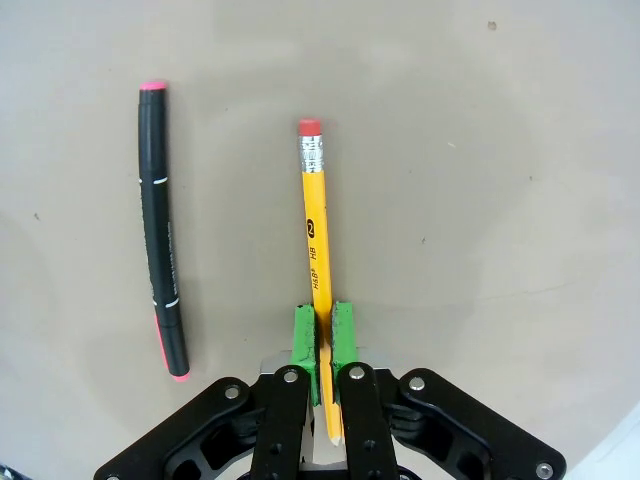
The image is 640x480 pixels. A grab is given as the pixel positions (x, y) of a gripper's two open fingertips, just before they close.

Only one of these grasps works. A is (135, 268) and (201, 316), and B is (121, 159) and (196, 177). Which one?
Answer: B

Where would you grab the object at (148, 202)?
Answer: [[127, 256], [203, 263]]

